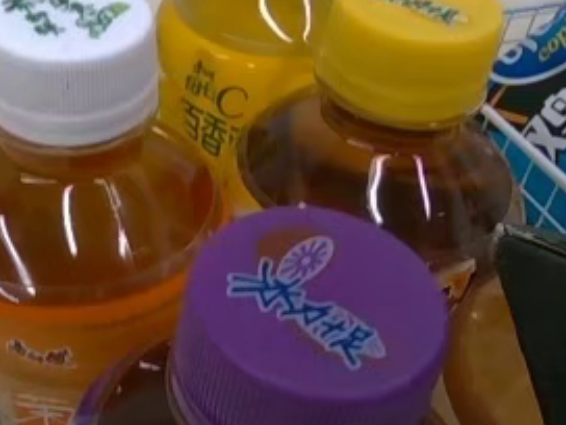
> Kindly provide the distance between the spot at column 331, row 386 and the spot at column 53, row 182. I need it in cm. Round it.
8 centimeters
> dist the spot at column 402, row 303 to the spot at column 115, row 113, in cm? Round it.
6 centimeters
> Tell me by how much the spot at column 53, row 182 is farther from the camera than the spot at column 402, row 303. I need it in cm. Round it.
5 centimeters
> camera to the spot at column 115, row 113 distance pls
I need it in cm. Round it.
13 centimeters
